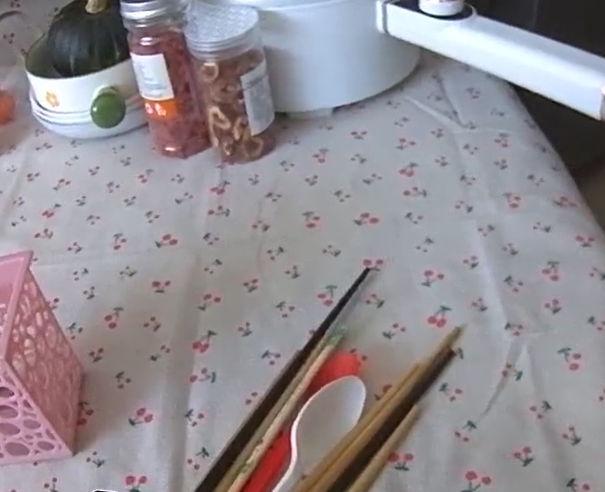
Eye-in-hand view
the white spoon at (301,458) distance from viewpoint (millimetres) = 355
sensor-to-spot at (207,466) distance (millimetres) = 365
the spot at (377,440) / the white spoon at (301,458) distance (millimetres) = 44
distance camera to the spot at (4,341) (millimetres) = 318
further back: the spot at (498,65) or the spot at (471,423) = spot at (498,65)
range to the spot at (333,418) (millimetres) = 375
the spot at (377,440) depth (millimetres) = 359
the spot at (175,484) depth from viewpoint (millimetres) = 358
